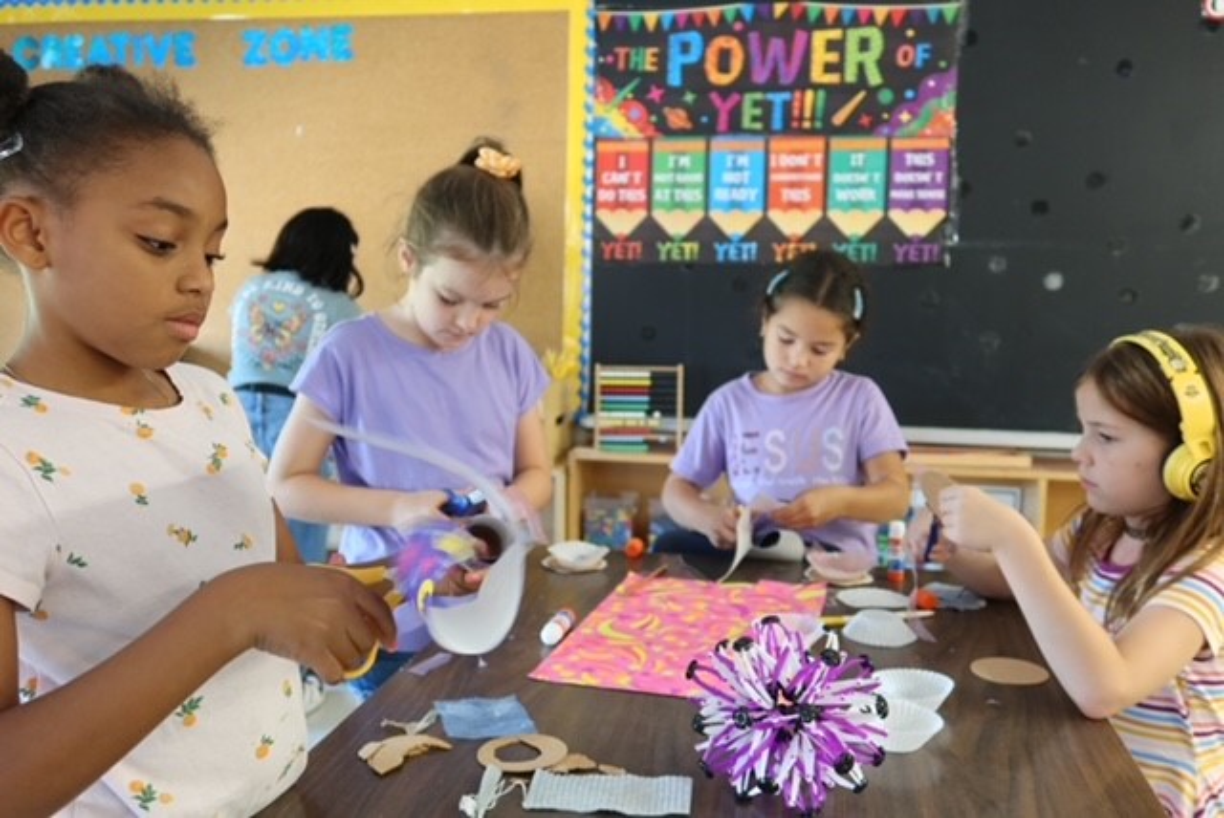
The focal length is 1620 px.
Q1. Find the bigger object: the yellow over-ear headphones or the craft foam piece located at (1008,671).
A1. the yellow over-ear headphones

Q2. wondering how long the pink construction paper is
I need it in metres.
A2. approx. 0.32 meters

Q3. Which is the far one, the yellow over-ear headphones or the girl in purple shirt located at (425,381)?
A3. the girl in purple shirt

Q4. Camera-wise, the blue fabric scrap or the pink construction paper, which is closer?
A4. the blue fabric scrap

